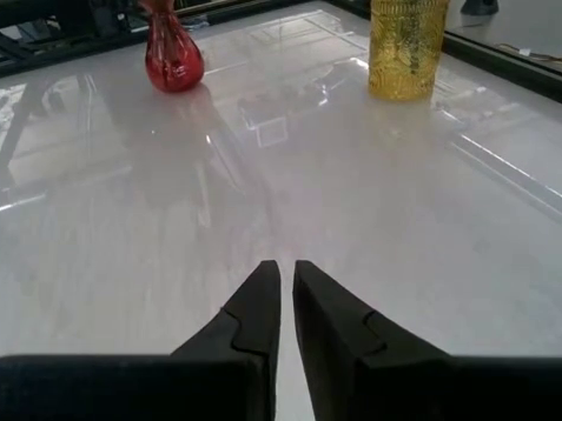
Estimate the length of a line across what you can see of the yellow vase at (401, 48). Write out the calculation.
Actual size ~ 6.0 cm
Edges: (370, 48), (439, 50)
Size in pixels = sqrt((439 - 370)**2 + (50 - 48)**2) = 69 px
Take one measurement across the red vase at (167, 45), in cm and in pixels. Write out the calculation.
Actual size ~ 5.4 cm
Edges: (148, 46), (195, 44)
Size in pixels = sqrt((195 - 148)**2 + (46 - 44)**2) = 47 px
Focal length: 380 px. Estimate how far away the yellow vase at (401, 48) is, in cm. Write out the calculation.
Depth = focal length * actual size / size in pixels = 380 * 6.0 / 69 = 33.0 cm
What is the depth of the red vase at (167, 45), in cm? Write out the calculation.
Depth = focal length * actual size / size in pixels = 380 * 5.4 / 47 = 43.7 cm
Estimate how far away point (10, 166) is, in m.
0.38
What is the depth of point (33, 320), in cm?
23.0
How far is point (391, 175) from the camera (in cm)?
28.6
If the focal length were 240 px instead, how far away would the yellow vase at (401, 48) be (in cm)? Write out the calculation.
Depth = focal length * actual size / size in pixels = 240 * 6.0 / 69 = 20.9 cm
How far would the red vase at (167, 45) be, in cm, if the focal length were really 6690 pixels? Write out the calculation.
Depth = focal length * actual size / size in pixels = 6690 * 5.4 / 47 = 768.6 cm
